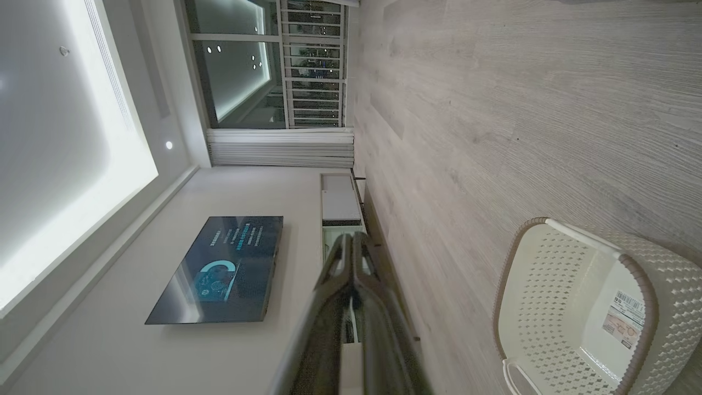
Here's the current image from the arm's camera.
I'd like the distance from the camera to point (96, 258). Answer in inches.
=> 92.0 inches.
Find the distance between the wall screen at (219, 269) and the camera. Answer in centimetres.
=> 206.8 centimetres.
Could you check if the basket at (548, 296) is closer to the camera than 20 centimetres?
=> No.
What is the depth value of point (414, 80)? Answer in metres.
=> 1.469 metres.
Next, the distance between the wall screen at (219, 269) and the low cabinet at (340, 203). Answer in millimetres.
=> 1100 millimetres.
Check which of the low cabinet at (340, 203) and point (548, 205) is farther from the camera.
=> The low cabinet at (340, 203).
